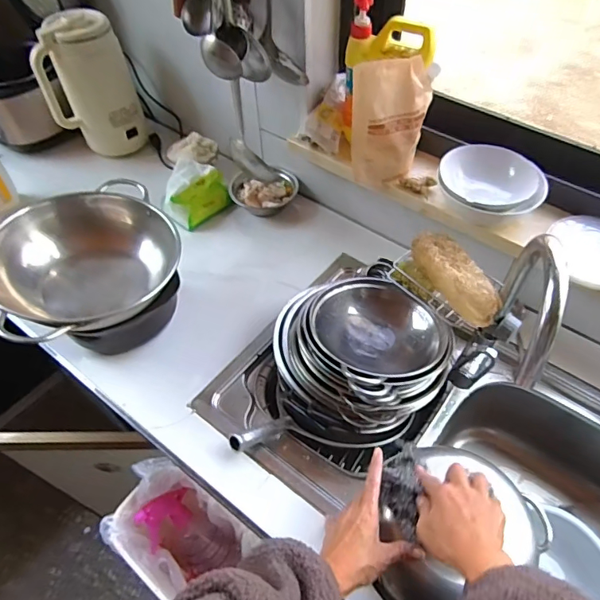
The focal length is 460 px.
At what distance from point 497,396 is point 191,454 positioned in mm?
562

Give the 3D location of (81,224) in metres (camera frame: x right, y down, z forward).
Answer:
(-0.346, -0.117, 0.768)

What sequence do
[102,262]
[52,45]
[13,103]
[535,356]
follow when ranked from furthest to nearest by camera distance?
[13,103]
[52,45]
[102,262]
[535,356]

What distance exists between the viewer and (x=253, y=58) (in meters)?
0.793

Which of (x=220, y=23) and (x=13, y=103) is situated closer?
(x=220, y=23)

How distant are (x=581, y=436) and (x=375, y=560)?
0.519m

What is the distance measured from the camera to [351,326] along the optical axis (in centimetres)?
71.3

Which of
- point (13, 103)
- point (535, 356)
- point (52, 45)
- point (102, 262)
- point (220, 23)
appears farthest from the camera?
point (13, 103)

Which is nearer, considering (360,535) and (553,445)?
(360,535)

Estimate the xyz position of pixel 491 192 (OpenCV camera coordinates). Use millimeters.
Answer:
(323, -176, 761)

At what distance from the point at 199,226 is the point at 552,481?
87.0 cm

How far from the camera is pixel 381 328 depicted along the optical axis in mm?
720

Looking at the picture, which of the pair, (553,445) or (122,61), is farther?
(122,61)

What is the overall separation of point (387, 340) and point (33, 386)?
1394 millimetres

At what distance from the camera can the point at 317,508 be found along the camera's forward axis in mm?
625

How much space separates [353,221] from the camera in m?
1.028

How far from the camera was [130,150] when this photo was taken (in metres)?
1.171

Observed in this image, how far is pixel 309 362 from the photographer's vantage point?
2.262ft

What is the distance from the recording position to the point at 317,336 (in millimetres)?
704

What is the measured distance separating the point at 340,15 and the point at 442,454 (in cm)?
77.7

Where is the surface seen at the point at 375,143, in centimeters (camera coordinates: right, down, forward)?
(13.0, -25.8, 78.4)

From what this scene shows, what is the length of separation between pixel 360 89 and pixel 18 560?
1.526 metres

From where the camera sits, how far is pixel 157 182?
126.1 cm
